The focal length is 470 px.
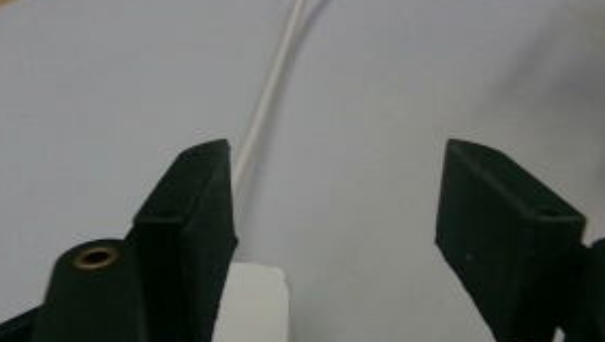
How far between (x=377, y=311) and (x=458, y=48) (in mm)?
237

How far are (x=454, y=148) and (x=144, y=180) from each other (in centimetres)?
20.6

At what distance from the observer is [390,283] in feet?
0.732

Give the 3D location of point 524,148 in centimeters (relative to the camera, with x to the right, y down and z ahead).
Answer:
(13.8, -1.4, 28.8)

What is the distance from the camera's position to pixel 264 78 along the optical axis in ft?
1.097

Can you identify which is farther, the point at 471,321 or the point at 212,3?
the point at 212,3

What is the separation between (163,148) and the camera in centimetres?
28.4

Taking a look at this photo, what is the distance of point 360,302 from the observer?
216 mm

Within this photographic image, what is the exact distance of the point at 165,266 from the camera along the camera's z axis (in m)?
0.078

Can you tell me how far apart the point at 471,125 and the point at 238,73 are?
0.538 feet

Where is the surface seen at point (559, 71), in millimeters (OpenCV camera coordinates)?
(190, -73, 346)

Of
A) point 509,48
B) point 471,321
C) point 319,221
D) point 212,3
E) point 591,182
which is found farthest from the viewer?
point 212,3

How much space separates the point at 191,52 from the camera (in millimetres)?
355

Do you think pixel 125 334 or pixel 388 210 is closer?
pixel 125 334

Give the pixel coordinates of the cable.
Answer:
[255,127]

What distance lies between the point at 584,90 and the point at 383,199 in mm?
185

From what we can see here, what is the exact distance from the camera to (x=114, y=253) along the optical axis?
0.250 ft

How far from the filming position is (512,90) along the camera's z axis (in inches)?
12.94
